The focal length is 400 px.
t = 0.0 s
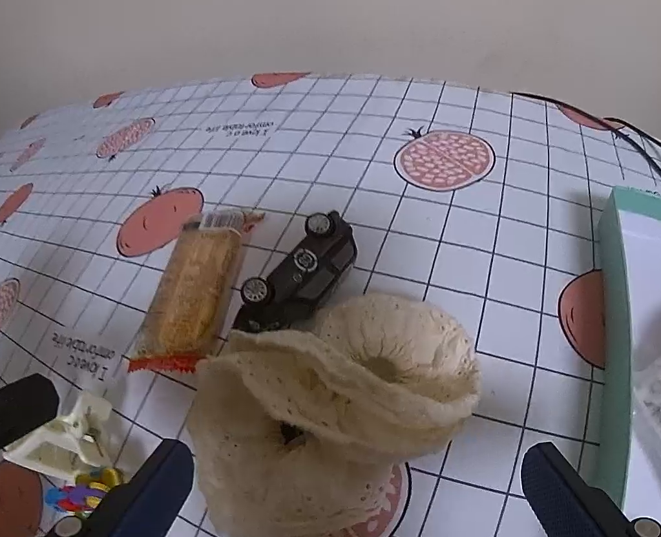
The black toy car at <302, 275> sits 174 mm from the camera.
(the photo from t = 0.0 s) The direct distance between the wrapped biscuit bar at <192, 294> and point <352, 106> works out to 208 mm.
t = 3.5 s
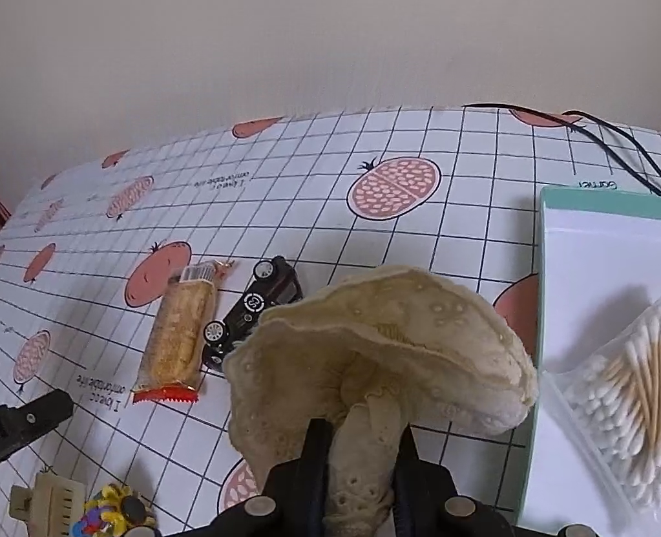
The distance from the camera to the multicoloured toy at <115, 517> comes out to 151 mm.
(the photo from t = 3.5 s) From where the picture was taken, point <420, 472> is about 84 mm away.
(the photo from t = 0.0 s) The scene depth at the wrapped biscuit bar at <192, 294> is 184 mm.
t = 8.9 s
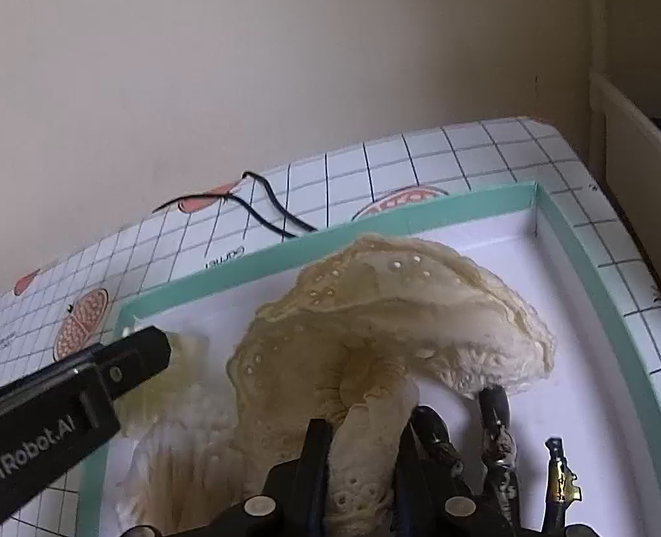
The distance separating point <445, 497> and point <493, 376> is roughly 48 mm.
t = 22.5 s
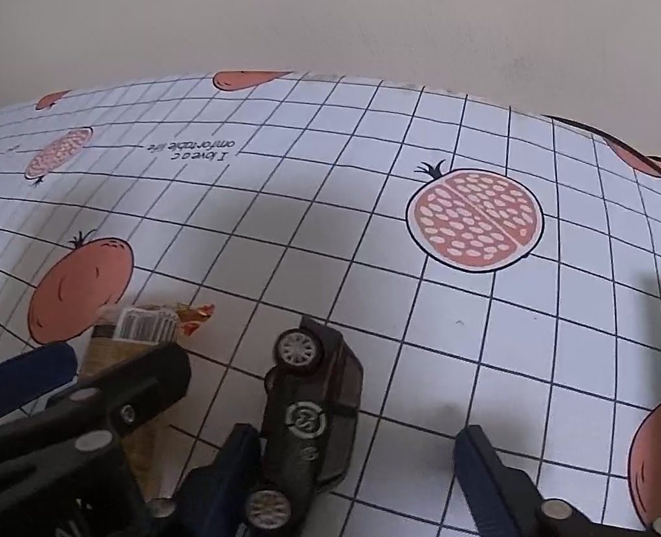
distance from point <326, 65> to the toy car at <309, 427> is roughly 331 mm
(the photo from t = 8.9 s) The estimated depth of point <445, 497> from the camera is 73 mm.
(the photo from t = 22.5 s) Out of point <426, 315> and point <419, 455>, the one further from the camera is point <426, 315>.
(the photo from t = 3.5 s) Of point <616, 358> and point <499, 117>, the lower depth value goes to point <616, 358>.
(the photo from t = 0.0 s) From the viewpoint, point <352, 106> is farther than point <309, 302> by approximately 133 mm.
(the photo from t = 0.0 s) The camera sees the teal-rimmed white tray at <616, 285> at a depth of 152 mm.
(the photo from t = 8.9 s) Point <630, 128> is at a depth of 228 mm.
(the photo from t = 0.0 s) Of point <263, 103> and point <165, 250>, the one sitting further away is point <263, 103>.
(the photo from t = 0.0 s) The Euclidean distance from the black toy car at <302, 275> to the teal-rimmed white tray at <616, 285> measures 147 mm.
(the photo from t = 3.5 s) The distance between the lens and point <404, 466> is 87 mm.
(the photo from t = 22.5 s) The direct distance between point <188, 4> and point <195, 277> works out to 330 mm.
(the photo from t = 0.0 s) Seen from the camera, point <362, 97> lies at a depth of 315 mm.
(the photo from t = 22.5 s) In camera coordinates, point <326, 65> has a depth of 337 mm.
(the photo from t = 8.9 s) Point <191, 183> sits 406 mm from the camera.
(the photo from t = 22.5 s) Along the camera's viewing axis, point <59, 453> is 50 mm out.
